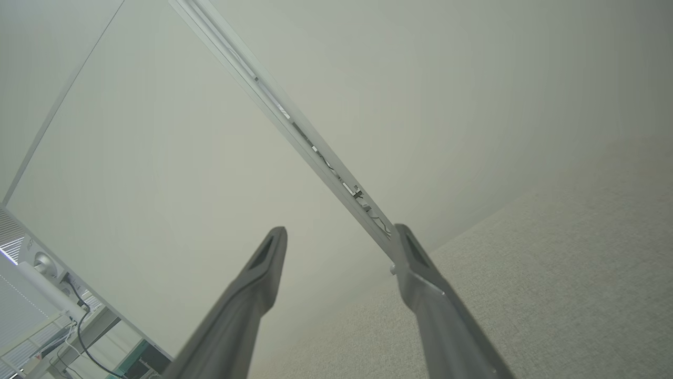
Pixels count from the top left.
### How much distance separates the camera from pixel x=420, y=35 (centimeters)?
Roughly 56.7 cm.

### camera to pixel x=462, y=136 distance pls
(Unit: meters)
Roughly 0.619 m.

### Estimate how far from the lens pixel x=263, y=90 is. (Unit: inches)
Roughly 25.4 in.

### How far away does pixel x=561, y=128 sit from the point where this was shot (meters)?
Roughly 0.580 m.

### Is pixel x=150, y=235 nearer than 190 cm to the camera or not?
Yes.

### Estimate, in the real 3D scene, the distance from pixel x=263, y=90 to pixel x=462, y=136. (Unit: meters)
Roughly 0.501 m.

